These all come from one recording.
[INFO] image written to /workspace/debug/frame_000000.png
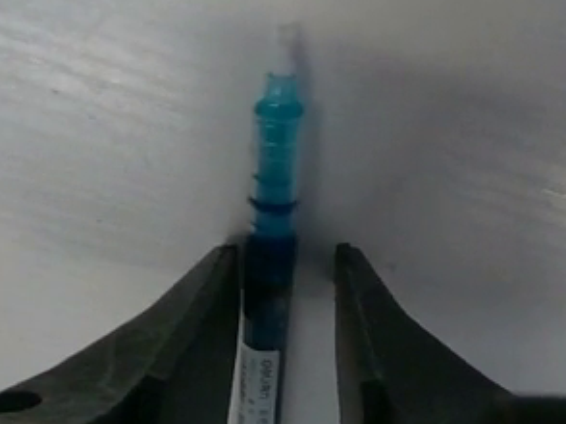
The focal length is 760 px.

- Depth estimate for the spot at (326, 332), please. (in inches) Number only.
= 6.2
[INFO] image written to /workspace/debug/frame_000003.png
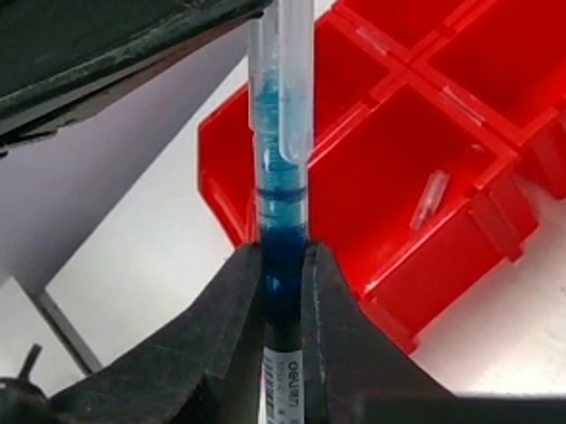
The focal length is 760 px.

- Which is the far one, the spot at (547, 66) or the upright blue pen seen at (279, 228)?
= spot at (547, 66)
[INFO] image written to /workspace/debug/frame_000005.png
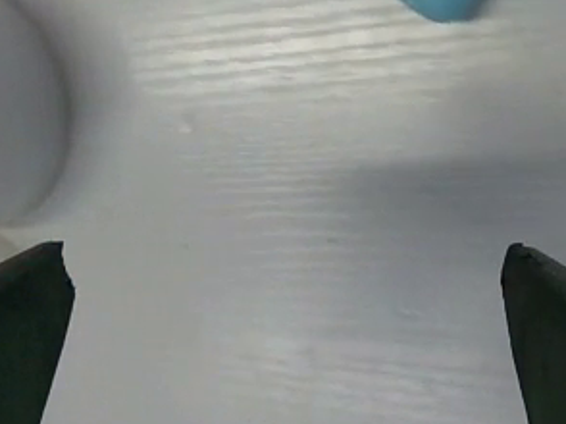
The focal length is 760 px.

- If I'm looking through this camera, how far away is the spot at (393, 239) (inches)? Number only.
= 8.6
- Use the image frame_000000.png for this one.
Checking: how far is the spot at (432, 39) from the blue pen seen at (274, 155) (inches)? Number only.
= 1.3
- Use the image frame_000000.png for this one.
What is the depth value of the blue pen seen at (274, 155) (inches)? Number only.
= 5.1
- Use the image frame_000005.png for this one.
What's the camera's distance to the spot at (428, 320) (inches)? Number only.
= 8.6
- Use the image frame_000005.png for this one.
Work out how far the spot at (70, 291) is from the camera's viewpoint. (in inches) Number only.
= 6.1
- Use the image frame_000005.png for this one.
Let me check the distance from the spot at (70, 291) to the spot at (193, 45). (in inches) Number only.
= 4.0
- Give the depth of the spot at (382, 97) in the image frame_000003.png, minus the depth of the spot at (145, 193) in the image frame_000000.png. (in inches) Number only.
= 14.0
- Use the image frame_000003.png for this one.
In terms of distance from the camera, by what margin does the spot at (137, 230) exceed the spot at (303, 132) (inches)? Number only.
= 22.4
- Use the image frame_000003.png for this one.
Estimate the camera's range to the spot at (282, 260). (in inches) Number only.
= 5.4
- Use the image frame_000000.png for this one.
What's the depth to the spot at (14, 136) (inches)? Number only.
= 5.4
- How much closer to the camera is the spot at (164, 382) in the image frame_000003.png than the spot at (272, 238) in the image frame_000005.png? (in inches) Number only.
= 5.9
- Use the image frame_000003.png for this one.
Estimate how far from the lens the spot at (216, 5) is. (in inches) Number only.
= 4.8
